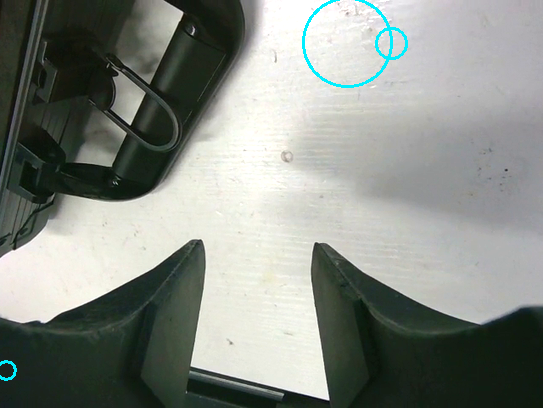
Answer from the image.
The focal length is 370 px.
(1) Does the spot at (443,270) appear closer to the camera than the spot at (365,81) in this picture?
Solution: nope
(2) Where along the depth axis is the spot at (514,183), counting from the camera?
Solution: Estimated at 15.2 cm.
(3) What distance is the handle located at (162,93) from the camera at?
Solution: Somewhere near 16.5 cm.
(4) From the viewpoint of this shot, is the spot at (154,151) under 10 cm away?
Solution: nope
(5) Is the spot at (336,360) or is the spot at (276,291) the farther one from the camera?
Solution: The spot at (276,291) sits farther back.
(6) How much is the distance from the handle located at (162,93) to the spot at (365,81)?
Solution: Somewhere around 8.9 cm.
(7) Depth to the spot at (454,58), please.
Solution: Its depth is about 14.0 cm.
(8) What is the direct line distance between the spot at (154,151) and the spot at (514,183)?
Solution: It comes to 16.6 cm.
